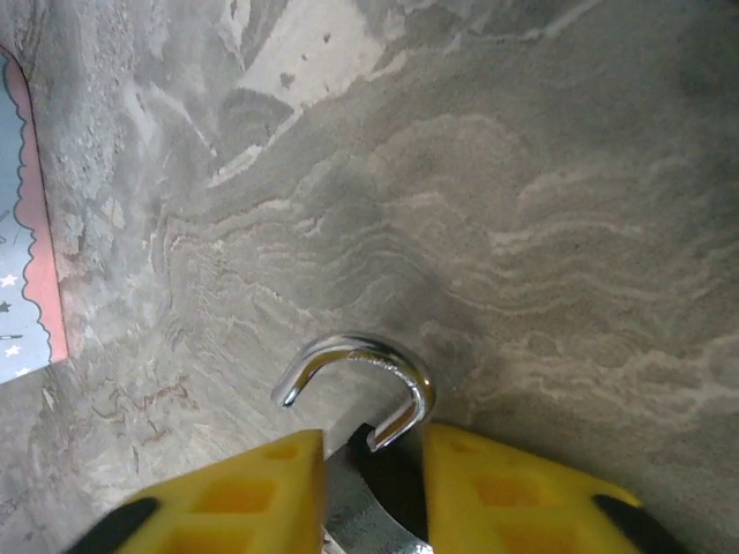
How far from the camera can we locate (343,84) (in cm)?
8.0

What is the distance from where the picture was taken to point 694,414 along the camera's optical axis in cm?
6.1

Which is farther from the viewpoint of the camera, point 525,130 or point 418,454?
point 418,454

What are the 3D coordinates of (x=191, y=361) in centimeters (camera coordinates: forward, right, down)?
(15.8, -6.3, 3.0)

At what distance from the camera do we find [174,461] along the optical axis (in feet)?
0.659

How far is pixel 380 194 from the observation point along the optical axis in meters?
0.083

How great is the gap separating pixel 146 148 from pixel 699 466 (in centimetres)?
14.6

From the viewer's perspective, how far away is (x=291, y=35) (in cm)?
8.4

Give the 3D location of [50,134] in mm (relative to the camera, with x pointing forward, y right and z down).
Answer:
(173, -125, -56)

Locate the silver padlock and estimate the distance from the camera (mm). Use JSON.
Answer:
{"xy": [372, 518], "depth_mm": 91}

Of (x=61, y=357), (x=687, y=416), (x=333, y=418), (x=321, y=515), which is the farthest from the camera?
(x=61, y=357)

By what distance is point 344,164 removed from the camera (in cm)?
8.6

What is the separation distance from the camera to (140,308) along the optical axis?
0.171 metres

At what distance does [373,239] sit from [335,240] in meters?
0.010

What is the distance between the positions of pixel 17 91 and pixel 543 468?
216 millimetres

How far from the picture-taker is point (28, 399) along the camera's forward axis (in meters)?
0.394

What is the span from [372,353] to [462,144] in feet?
0.143

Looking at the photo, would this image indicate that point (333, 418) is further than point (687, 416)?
Yes
